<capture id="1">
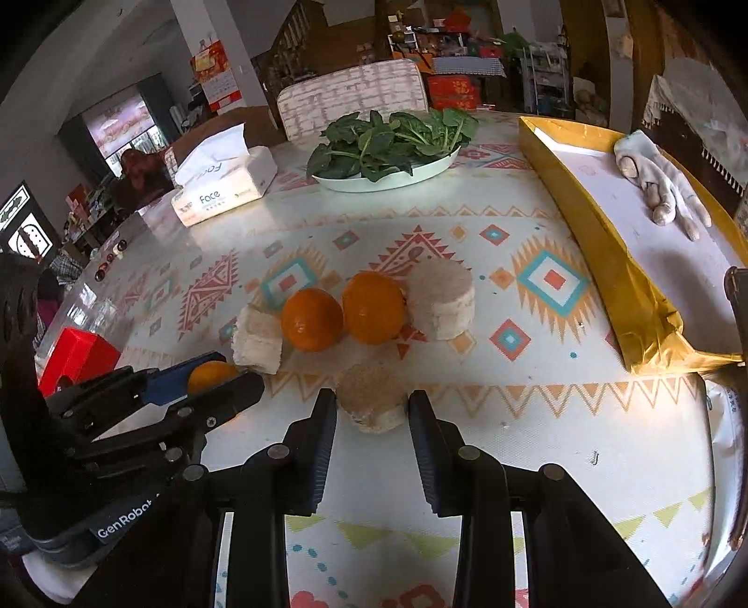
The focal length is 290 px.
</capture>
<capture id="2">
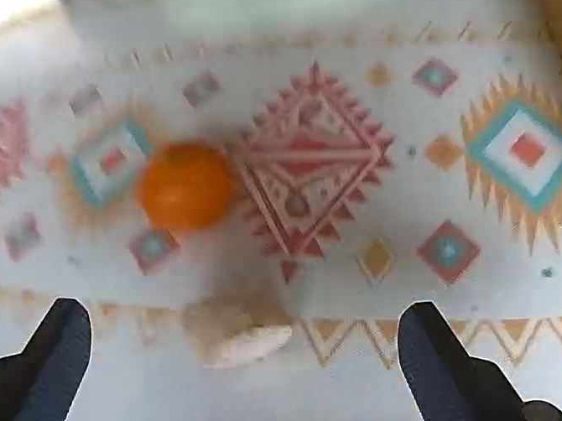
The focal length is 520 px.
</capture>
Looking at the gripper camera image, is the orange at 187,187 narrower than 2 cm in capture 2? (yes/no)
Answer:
no
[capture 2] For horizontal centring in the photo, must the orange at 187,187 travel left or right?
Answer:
right
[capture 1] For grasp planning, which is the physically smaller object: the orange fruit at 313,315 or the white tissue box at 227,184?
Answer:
the orange fruit
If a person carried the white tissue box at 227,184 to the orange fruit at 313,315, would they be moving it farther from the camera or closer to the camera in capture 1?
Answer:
closer
